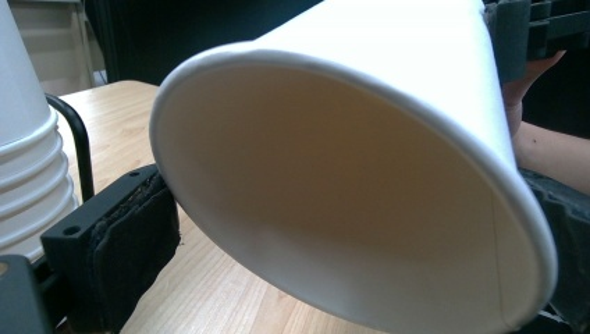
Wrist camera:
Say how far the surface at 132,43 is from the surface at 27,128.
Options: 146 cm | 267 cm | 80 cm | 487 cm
146 cm

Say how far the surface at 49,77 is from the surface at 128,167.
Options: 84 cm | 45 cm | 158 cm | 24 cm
158 cm

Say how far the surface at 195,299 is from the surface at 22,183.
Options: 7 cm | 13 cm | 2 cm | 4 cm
13 cm

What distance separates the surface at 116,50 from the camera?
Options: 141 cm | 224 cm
141 cm

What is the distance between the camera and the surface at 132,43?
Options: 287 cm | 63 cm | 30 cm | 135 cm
135 cm

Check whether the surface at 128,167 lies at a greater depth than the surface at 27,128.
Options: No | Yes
Yes

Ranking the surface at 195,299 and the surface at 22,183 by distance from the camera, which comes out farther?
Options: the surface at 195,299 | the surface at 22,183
the surface at 195,299

